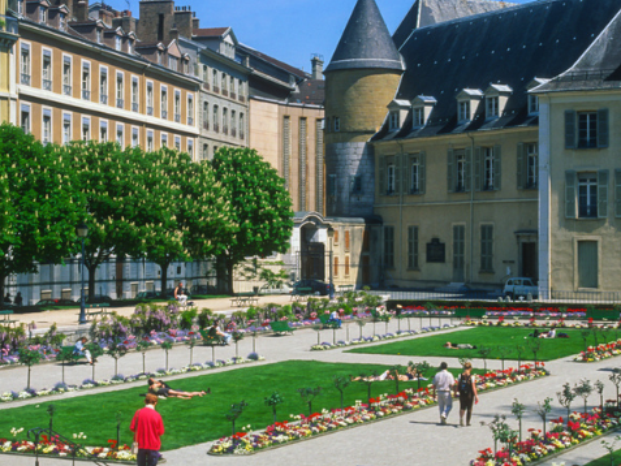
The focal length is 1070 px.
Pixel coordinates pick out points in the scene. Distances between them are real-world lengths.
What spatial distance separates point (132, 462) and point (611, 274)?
44552 mm

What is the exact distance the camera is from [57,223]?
47903 mm

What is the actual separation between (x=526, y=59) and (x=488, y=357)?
37633mm

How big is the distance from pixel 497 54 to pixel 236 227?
22.5 m

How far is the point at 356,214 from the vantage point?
7597cm

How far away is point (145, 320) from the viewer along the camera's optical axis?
1477 inches

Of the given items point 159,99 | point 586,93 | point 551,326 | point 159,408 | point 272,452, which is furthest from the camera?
point 159,99

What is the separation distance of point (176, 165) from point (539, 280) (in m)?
21.2

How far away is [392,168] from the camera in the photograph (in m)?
74.6

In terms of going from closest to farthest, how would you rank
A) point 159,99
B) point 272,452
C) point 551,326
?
point 272,452 → point 551,326 → point 159,99

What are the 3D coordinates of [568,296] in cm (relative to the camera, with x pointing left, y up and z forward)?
(-1400, -343, 5952)

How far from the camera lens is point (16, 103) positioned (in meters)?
56.6

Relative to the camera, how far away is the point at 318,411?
2400 centimetres

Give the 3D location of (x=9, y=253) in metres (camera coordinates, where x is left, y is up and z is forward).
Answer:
(14.39, -0.97, 50.60)

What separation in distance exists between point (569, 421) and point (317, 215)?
5007cm

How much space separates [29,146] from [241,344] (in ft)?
51.3

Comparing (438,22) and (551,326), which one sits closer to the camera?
(551,326)

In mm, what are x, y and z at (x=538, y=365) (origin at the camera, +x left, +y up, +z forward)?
(-6463, -3754, 31086)

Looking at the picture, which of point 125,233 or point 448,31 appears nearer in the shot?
point 125,233

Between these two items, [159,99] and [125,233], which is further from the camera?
[159,99]

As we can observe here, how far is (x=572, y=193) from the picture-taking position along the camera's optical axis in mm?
59940

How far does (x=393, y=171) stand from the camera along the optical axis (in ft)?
244

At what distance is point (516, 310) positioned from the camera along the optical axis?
168 ft
